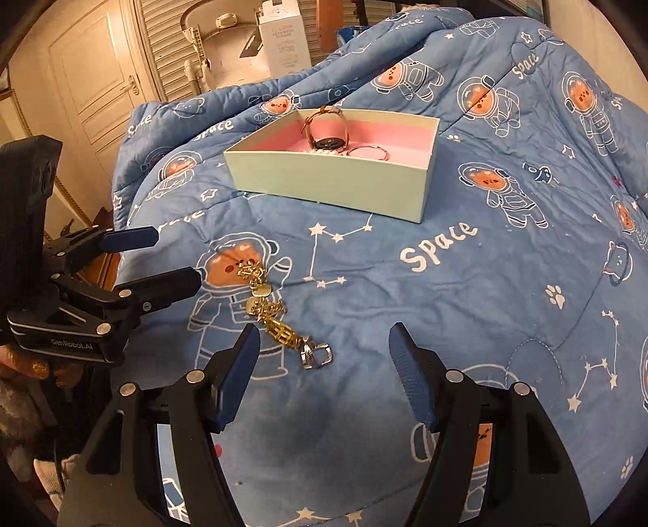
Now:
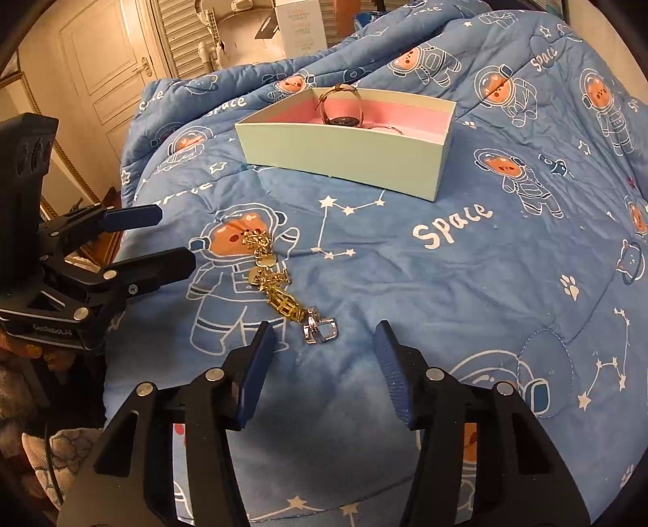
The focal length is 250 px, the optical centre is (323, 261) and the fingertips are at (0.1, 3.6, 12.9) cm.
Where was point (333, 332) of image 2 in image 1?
[328, 356]
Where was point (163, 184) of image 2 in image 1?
[155, 212]
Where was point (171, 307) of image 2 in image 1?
[176, 336]
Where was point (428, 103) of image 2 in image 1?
[412, 121]
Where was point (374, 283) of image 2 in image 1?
[365, 308]
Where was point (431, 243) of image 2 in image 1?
[418, 266]
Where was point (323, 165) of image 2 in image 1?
[312, 192]
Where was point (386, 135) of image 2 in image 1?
[371, 162]
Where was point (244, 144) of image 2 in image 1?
[233, 170]
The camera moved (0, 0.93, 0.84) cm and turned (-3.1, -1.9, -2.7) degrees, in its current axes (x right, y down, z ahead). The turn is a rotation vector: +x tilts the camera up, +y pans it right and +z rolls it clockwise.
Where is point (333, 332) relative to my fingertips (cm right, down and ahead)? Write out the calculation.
In image 1: (328, 356)
Lens distortion: small
With the camera's turn undone = (328, 356) rotated by (3.1, 1.9, 2.7) degrees = (332, 341)
Disparity in y = 341 − 332 = 9 px, too small to triangulate
Estimated depth ≈ 12.1 cm
Right of the camera = (x − centre x) × depth / focal length = (333 − 323) × 12.1 / 250 = 0.5 cm
Down from the camera = (y − centre y) × depth / focal length = (332 − 261) × 12.1 / 250 = 3.4 cm
From the fingertips = (right, down, depth) − fingertips = (0.5, 3.4, 12.1) − (0.1, 3.6, 12.9) = (0.4, -0.2, -0.8) cm
Would closing now pinch that exact spot? yes
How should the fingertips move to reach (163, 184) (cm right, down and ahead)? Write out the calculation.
In image 1: (155, 212)
Lens distortion: too large to triangulate
Estimated depth ≈ 23.9 cm
Right of the camera ≈ -18.8 cm
Down from the camera ≈ -9.0 cm
From the fingertips = (right, down, depth) − fingertips = (-18.8, -9.0, 23.9) − (0.1, 3.6, 12.9) = (-18.9, -12.6, 11.0) cm
Would closing now pinch that exact spot? no
